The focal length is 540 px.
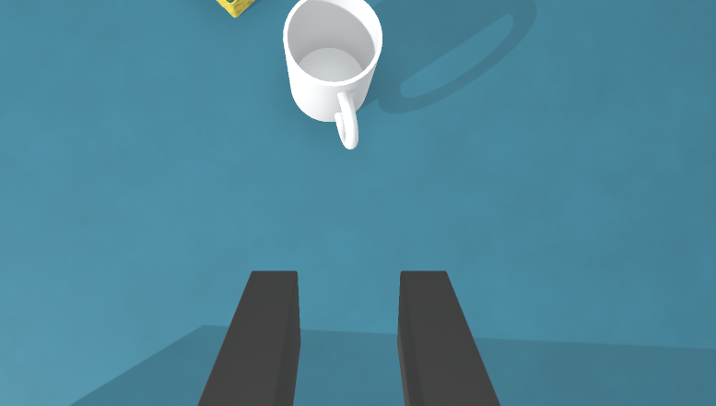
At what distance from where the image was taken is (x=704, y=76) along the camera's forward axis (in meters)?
0.525

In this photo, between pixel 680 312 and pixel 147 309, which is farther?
pixel 680 312

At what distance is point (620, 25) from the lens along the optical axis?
1.716 ft

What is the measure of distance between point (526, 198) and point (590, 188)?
6.1 cm

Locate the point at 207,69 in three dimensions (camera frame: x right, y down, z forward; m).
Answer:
(-0.136, -0.120, 0.489)

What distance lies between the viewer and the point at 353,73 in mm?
495

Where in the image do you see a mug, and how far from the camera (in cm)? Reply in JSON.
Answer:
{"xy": [332, 53], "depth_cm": 49.5}

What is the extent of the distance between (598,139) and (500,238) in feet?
0.434

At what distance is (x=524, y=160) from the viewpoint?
505 mm

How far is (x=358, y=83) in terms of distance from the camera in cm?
39.6

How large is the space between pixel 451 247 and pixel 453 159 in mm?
81

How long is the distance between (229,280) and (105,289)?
0.107 metres

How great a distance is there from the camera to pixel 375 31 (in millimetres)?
398

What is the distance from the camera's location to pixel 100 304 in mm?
466

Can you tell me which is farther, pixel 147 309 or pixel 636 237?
pixel 636 237

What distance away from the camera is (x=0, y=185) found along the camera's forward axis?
0.468m

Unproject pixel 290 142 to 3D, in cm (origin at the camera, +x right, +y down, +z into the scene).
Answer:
(-6.1, -5.5, 49.0)
